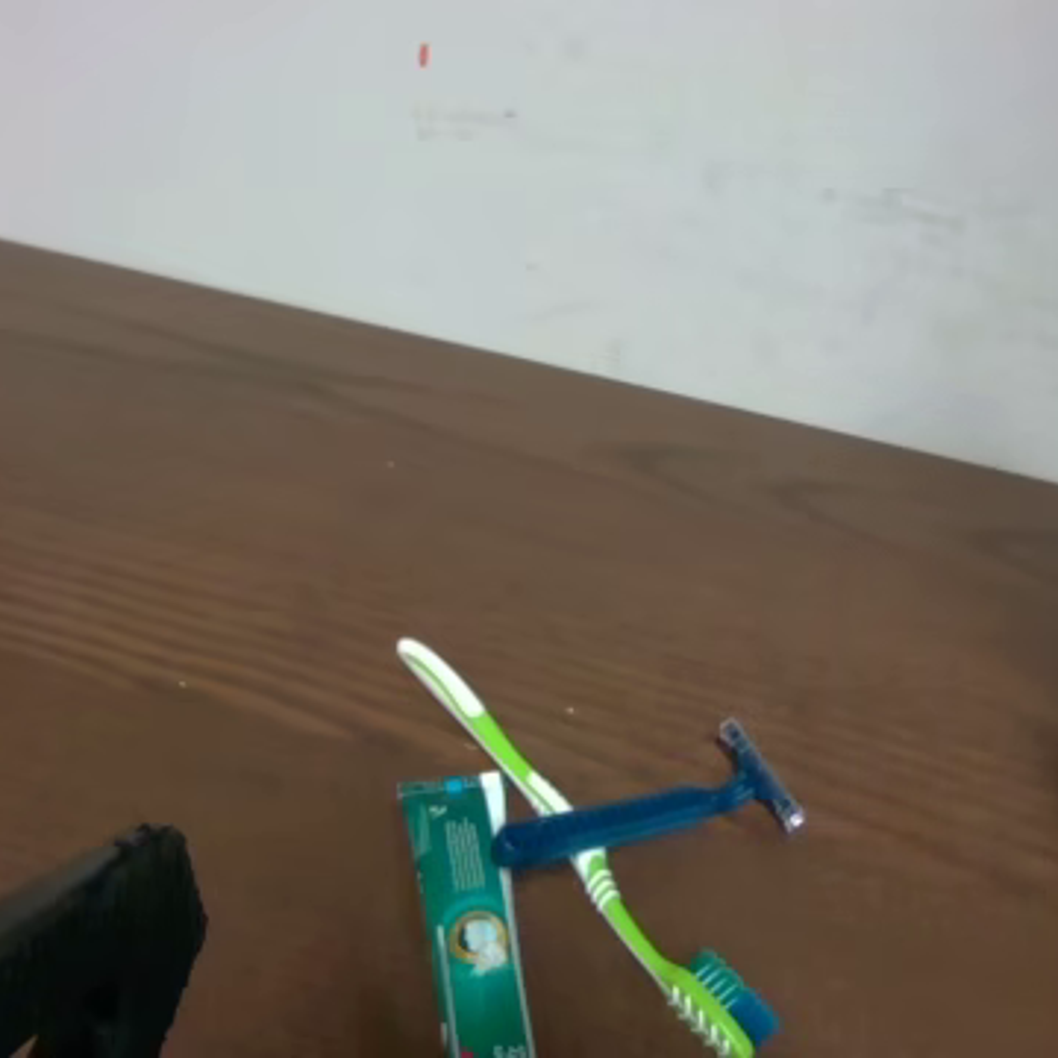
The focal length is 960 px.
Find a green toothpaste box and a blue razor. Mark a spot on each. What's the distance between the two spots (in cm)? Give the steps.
Green toothpaste box: pixel (454, 806), depth ≈ 29.3 cm
Blue razor: pixel (545, 839), depth ≈ 28.6 cm
Gap in the image plane ≈ 3.0 cm
Depth gap = 29.3 − 28.6 = 0.7 cm
Total distance = √(gap in the image plane² + depth gap²) = √(3.0² + 0.7²) = 3.1 cm
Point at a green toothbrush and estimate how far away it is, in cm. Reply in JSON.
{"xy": [700, 988], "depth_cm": 25.9}
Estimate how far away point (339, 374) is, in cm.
55.7
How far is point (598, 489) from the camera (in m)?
0.500
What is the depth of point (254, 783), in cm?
30.0
